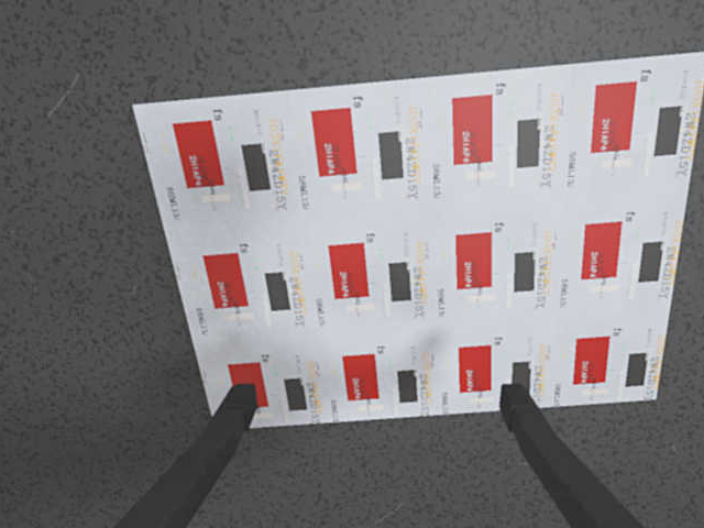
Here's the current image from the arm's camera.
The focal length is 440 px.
1. Determine whether the sheet of paper near <430, 237> is within 4 cm of the end-effector fingertips.
nope
2. how far in front of the tool tip is pixel <268, 373>, along the approach
8.2 cm
3. Along the gripper's pointing direction, how far is the fingertip plane from pixel <68, 430>?
8.2 cm
4. to reach pixel <68, 430> do the jaws go right?
nope
5. left or right to line up w/ pixel <268, 373>?
left
